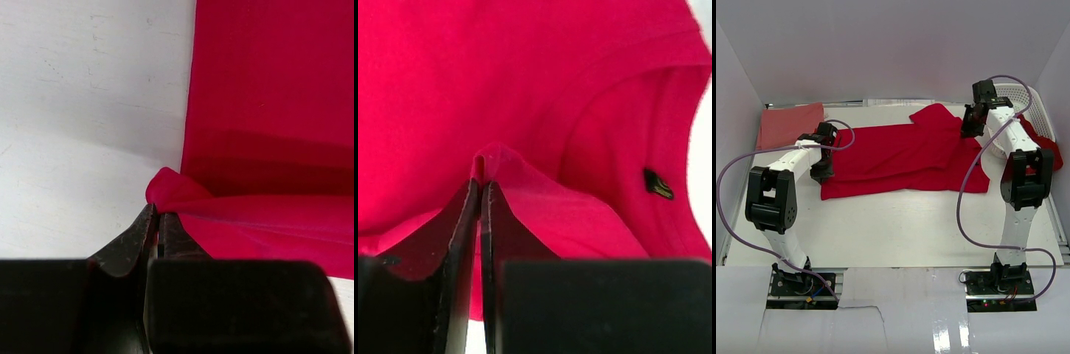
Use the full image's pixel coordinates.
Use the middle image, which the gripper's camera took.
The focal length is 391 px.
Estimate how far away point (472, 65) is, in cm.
23.7
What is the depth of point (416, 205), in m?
0.29
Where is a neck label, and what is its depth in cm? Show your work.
Pixel: (658, 184)
Endpoints: (642, 172), (670, 200)
Size in pixels = √((670 - 642)² + (200 - 172)²) = 40 px
Real size ≈ 2.3 cm
Depth = focal length × real size / size in pixels = 391 × 2.3 / 40 = 22.5 cm
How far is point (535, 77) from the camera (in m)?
0.23
